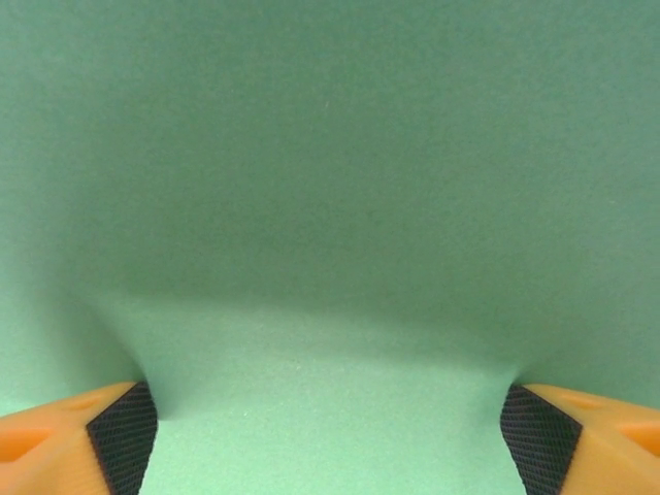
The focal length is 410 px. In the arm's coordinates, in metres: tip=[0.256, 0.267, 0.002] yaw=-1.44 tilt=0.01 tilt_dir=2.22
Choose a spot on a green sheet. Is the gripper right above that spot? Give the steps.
Green sheet: at (333, 219)
Where the gripper would land: (331, 401)
Offset right in the image ≈ 0.001 m
Offset up in the image ≈ 0.046 m
Image right, in the arm's axes = (cos(yaw), sin(yaw)) = (cos(-1.44), sin(-1.44)) = (0.130, -0.991)
Image up, in the arm's axes = (-sin(yaw), cos(yaw)) = (0.991, 0.130)
Move = offset right * image right + offset up * image up = 0.001 * (0.130, -0.991) + 0.046 * (0.991, 0.130) = (0.046, 0.005) m
New position = tip + move = (0.256, 0.267) + (0.046, 0.005) = (0.302, 0.272) m
Length of the move = sqrt(0.046^2 + 0.005^2) = 0.046 m
Lined up (within 0.02 m)? 0.046 >= 0.02, so no
